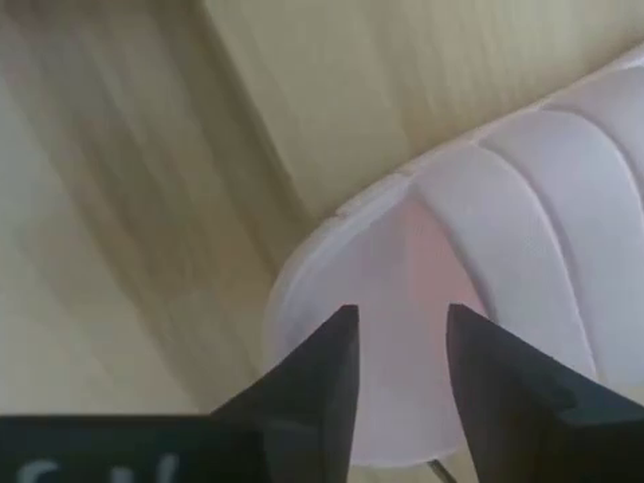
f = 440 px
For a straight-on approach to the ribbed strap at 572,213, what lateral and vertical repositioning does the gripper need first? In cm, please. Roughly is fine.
4 right, 3 up
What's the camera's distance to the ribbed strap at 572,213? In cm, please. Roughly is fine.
10
